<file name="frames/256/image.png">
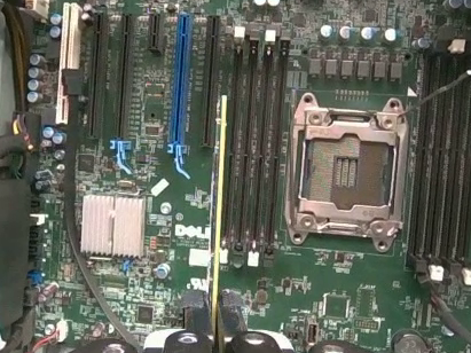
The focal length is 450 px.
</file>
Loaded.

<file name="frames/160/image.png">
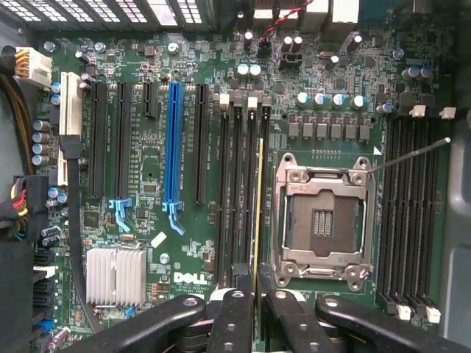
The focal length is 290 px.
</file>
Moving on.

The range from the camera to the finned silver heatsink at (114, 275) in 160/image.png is 0.225 m.
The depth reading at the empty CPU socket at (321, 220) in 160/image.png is 0.220 m.
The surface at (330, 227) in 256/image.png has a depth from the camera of 0.315 m.
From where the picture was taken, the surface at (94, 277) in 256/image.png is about 0.323 m away.
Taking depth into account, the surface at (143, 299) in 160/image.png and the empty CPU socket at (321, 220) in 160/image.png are 0.152 m apart.
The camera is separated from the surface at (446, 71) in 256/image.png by 0.309 m.
